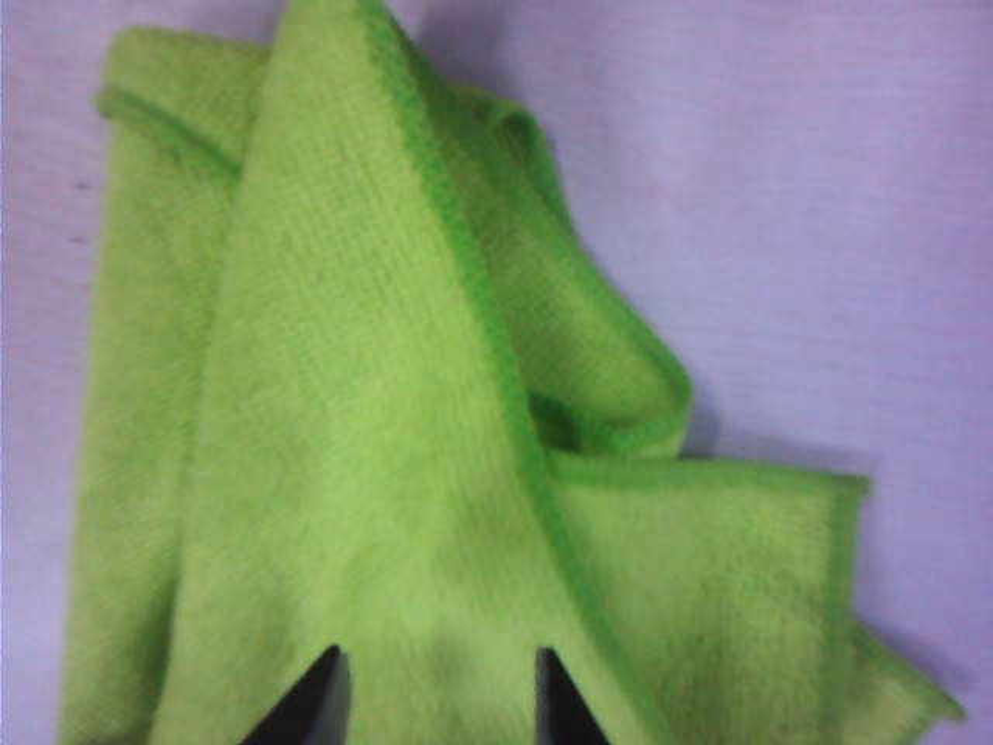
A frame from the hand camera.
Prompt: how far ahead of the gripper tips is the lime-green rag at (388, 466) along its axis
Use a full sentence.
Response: Counting only the direction the gripper points, the lime-green rag at (388, 466) is ahead of the jaw tips by 4.6 cm.

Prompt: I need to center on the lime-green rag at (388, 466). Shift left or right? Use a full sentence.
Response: To reach the lime-green rag at (388, 466), the hand has to go left.

